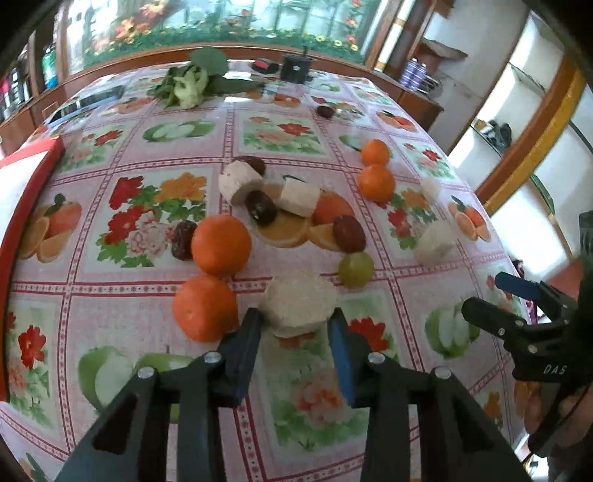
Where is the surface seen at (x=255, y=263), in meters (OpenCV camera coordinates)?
(-0.025, 0.005, 0.146)

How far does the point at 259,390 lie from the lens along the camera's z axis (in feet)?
0.35

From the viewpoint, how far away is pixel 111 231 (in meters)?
0.13

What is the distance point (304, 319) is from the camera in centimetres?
10.6

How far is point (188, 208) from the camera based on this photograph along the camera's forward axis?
155 millimetres

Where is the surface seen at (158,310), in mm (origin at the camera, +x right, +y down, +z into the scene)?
(-79, 32, 114)

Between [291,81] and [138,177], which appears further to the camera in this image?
[291,81]

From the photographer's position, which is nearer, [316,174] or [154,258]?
[154,258]

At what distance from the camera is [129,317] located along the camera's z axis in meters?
0.11

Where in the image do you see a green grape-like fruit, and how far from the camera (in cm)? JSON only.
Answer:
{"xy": [356, 269], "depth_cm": 14.0}

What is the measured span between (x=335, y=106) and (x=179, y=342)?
0.40 m

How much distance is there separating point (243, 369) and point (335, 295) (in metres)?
0.06

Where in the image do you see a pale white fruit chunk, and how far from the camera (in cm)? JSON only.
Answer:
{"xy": [298, 304], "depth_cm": 11.0}

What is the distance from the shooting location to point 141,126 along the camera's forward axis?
20.0cm

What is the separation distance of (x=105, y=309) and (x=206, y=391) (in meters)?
0.10

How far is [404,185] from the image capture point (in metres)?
0.24

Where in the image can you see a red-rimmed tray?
(22, 208)

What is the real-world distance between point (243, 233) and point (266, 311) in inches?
1.79

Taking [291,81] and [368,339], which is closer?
[368,339]

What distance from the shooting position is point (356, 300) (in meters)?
0.15
